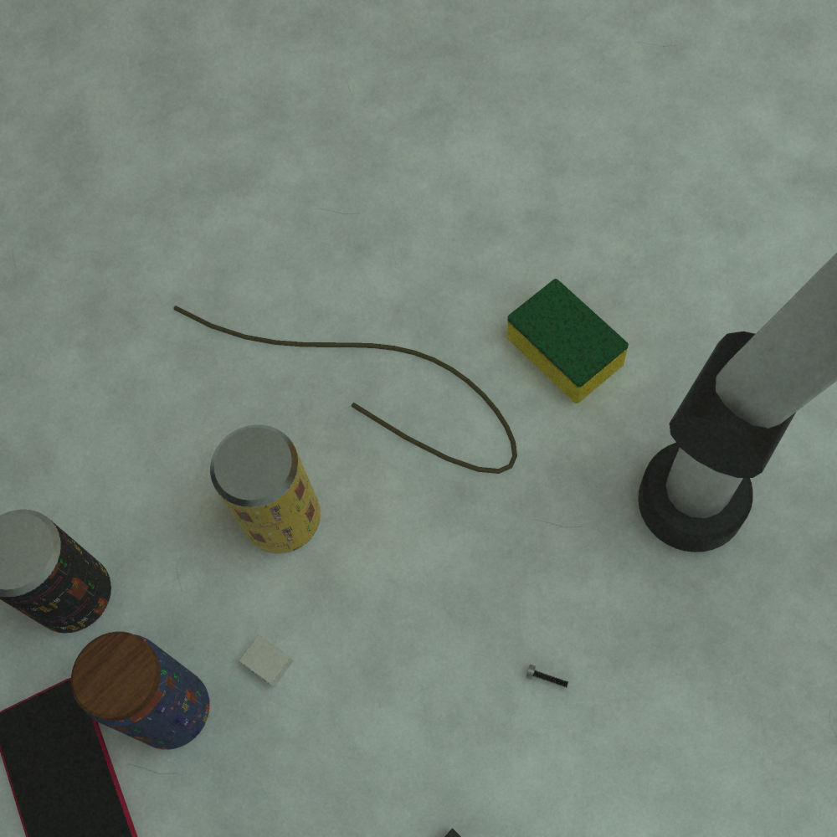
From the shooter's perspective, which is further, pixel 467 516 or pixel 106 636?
pixel 467 516

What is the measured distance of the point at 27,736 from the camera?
2.698 ft

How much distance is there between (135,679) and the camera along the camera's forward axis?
69.7cm

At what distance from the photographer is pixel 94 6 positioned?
1.15 m

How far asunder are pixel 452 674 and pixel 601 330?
31.4 centimetres

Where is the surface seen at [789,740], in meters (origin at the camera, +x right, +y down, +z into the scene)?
(0.279, 0.241, 0.794)

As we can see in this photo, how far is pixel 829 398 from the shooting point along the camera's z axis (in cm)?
90.6

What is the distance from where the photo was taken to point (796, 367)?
1.915ft

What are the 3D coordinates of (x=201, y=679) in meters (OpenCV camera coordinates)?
(-0.173, 0.207, 0.840)

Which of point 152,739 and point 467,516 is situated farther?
point 467,516

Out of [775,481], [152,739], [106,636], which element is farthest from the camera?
[775,481]

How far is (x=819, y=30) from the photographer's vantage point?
1075 millimetres

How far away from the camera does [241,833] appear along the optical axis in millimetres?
791

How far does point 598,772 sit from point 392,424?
331 millimetres

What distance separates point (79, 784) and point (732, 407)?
55.6cm

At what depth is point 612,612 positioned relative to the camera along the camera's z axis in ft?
2.76

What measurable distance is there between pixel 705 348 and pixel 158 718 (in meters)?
0.55

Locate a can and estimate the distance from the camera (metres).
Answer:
[266,488], 0.773 metres
